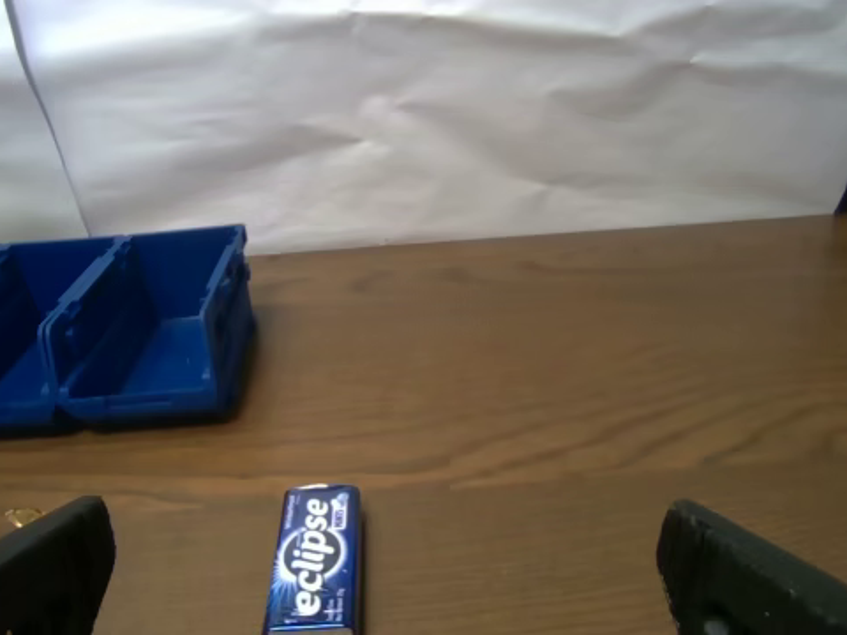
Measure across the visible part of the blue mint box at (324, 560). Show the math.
Physical span ≈ 3.9 cm
Edges: (274, 560), (360, 560)
Apparent span = 360 - 274 = 86 px
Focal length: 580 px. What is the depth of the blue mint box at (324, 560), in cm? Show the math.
Depth = focal length × physical span / apparent span = 580 × 3.9 / 86 = 26.3 cm
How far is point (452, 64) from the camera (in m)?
0.517
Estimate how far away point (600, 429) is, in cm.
35.7
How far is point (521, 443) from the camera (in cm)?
35.0
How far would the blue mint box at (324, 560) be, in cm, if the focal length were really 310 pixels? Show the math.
Depth = focal length × physical span / apparent span = 310 × 3.9 / 86 = 14.1 cm
